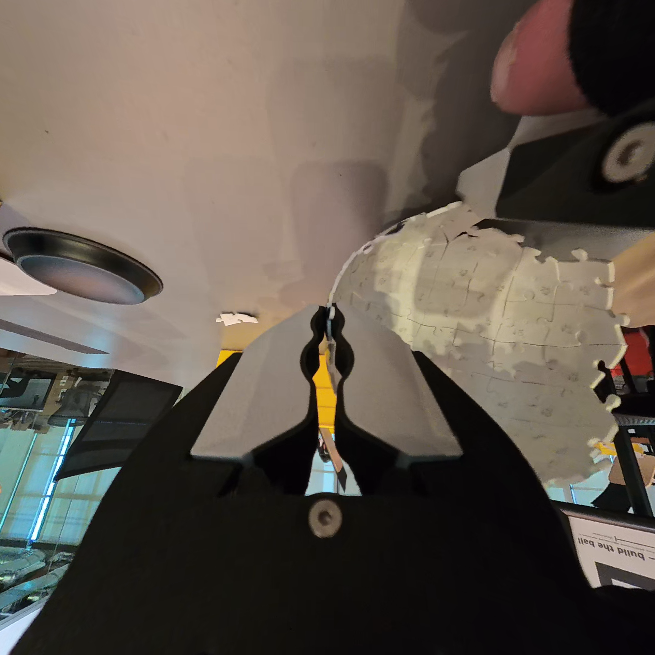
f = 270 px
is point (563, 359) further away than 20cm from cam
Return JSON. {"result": false}
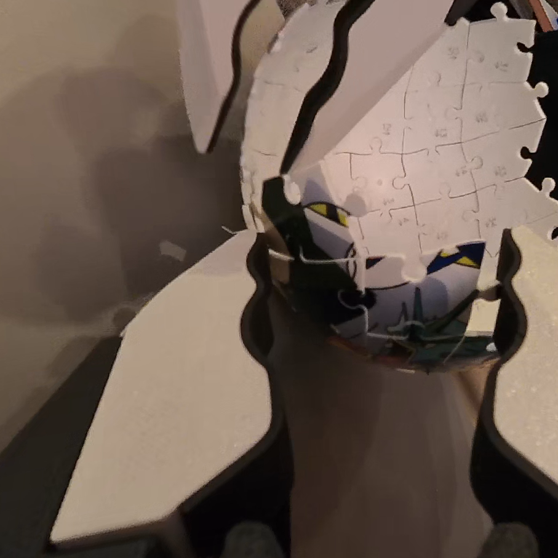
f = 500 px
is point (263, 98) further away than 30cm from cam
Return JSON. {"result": false}
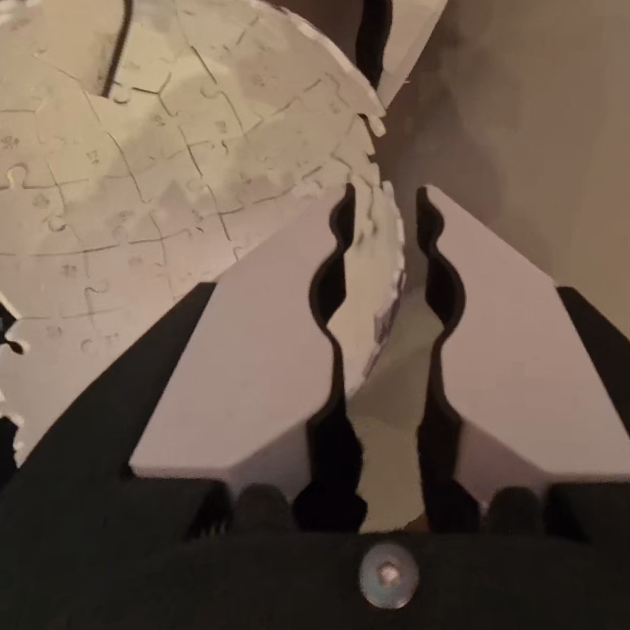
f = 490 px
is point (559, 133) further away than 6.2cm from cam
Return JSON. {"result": true}
